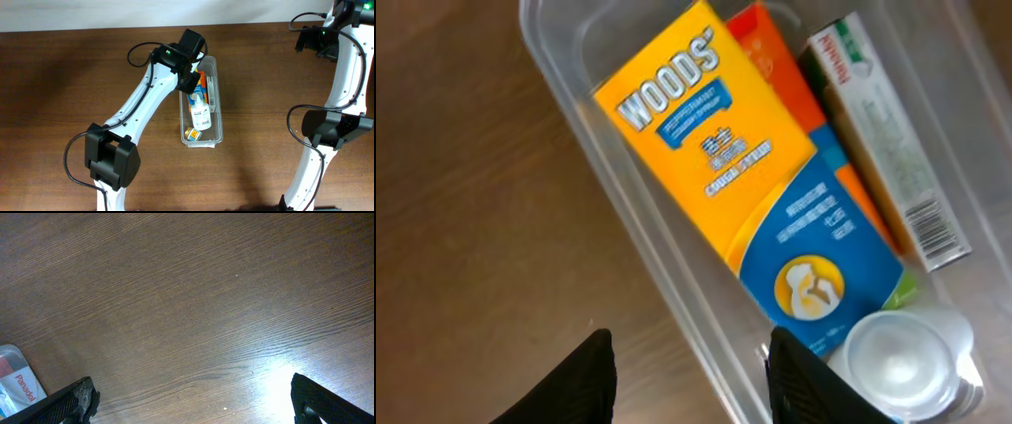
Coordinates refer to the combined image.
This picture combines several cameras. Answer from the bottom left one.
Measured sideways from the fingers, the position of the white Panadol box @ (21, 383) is 26.0 centimetres left.
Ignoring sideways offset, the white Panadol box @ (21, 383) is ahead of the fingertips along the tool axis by 15.4 centimetres.
